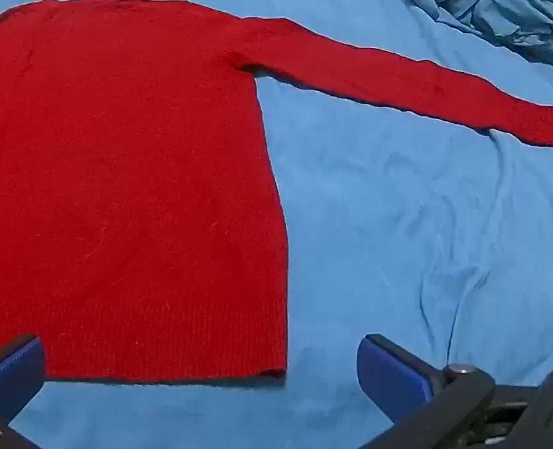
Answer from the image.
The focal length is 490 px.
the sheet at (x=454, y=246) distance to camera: 11.0 inches.
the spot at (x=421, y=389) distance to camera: 3.8 inches.
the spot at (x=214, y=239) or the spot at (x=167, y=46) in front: The spot at (x=214, y=239).
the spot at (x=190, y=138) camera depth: 12.7 inches.
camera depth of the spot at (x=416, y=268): 10.5 inches.
